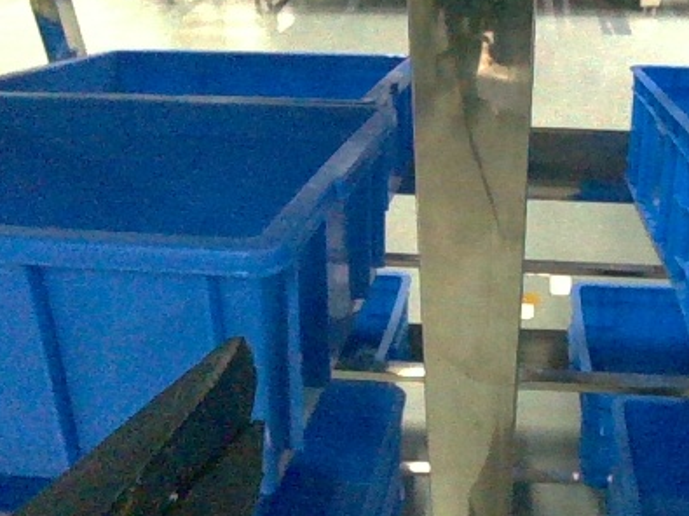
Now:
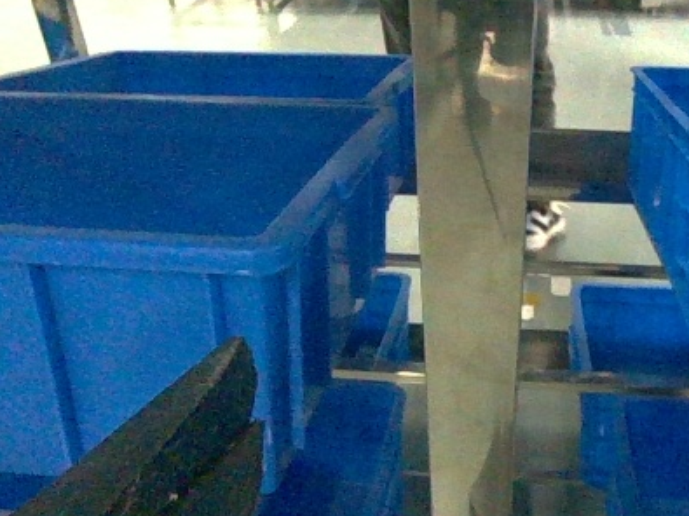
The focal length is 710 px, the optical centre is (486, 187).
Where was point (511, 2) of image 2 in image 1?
[510, 1]
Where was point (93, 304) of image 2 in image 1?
[91, 305]
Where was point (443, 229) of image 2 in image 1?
[442, 229]
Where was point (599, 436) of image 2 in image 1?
[599, 436]
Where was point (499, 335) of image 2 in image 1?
[498, 335]
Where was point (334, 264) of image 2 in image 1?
[332, 264]
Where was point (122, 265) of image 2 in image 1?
[120, 266]
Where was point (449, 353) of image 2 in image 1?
[448, 353]
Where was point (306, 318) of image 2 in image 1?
[304, 318]
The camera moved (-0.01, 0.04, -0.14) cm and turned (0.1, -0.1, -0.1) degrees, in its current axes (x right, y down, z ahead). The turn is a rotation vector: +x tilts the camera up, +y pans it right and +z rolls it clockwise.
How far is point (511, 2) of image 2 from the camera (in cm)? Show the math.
Same point in image 1: (510, 1)
Lens distortion: small
Without the rotation = (510, 1) rotated by (-0.1, 0.1, 0.1) degrees = (512, 2)
Disparity in x = 512 - 511 = 1 px, too small to triangulate
Estimated depth: about 20.2 cm
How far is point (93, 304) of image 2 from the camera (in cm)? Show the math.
Same point in image 1: (91, 305)
Lens distortion: small
Without the rotation = (91, 305) rotated by (-0.1, 0.1, 0.1) degrees = (92, 305)
Disparity in x = 92 - 93 = -1 px, too small to triangulate
Estimated depth: about 38.0 cm
